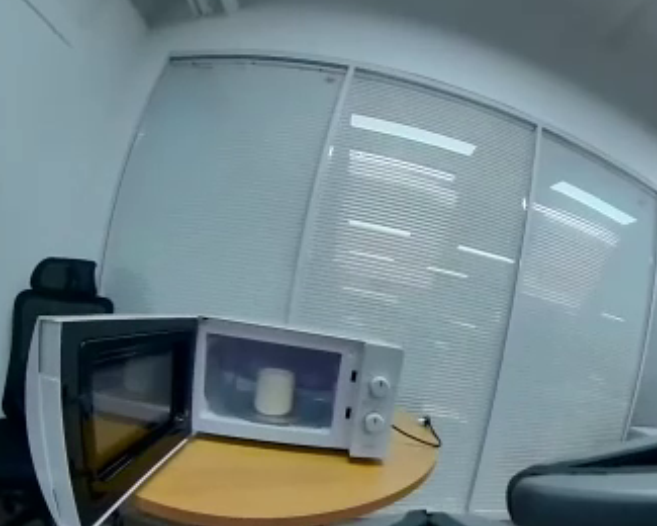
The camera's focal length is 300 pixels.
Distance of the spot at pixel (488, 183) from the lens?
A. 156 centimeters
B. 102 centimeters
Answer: A.
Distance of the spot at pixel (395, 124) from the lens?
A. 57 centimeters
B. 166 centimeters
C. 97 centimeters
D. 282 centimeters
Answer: B.
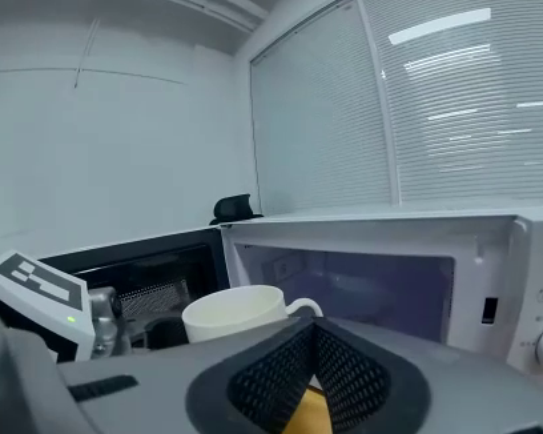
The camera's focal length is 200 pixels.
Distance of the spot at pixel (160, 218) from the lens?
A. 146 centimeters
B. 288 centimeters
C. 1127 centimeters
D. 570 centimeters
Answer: A.
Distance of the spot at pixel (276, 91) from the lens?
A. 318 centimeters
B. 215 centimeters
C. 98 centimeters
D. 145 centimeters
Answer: D.
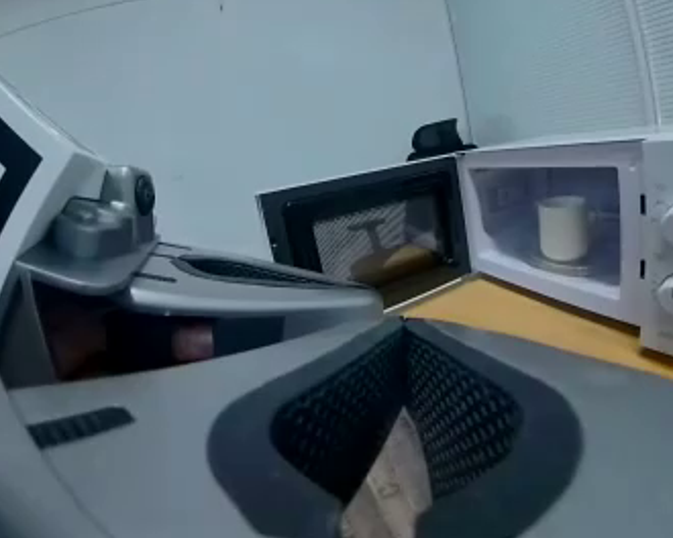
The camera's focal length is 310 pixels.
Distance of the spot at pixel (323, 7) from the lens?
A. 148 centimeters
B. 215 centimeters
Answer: A.
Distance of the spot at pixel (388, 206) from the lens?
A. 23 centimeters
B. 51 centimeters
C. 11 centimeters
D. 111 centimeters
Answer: B.
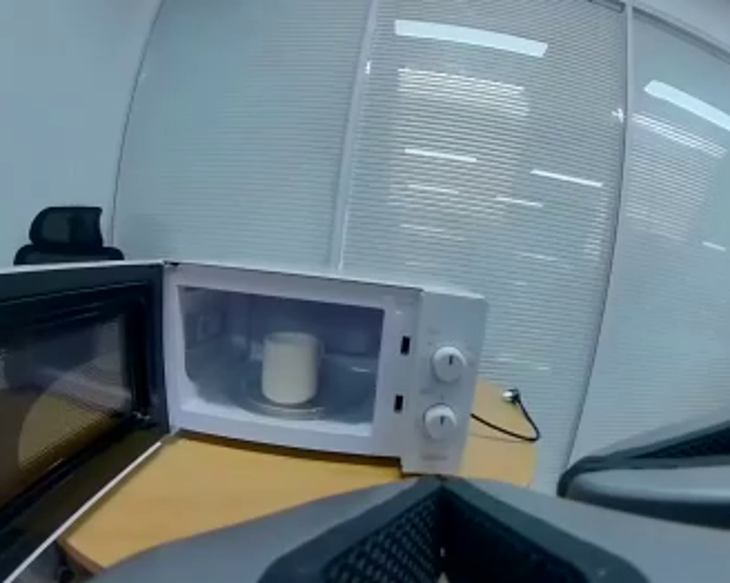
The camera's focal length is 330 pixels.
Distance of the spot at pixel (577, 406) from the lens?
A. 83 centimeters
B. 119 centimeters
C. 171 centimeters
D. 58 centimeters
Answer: B.
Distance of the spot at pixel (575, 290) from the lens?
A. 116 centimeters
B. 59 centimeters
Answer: A.
